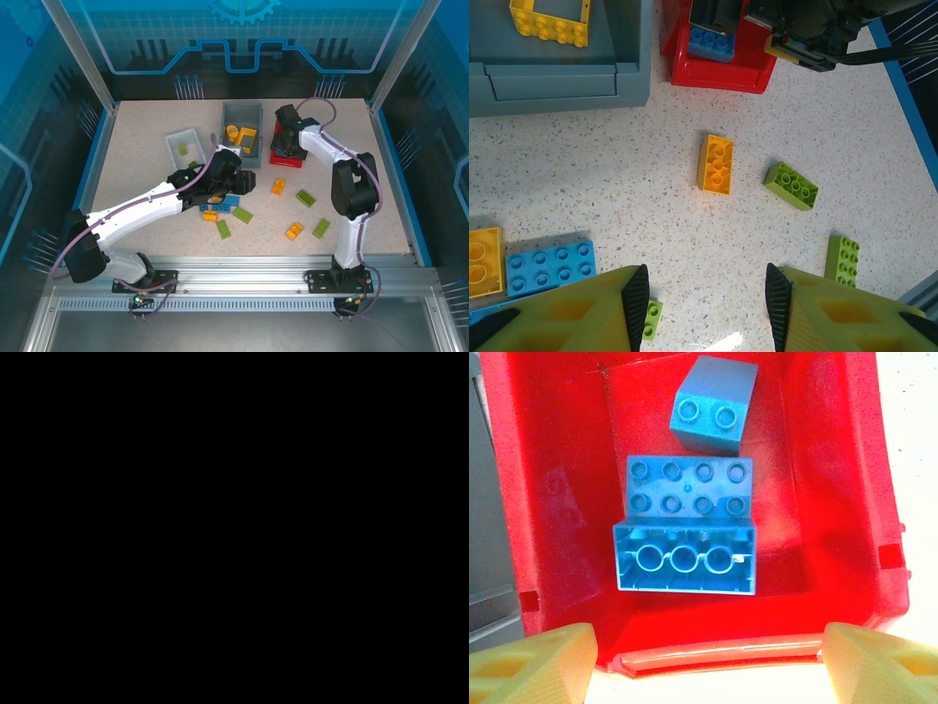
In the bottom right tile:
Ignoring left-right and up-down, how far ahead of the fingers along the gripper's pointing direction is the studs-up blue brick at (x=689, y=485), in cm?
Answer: About 6.6 cm
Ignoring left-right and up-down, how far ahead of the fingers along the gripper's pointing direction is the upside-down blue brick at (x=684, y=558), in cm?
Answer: About 4.5 cm
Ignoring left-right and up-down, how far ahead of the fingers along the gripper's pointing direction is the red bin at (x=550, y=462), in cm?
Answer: About 3.6 cm
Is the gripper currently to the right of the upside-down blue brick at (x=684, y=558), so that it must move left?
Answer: Yes
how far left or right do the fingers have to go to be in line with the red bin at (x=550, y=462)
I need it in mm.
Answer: Left 58 mm
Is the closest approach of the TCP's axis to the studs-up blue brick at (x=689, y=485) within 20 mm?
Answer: No
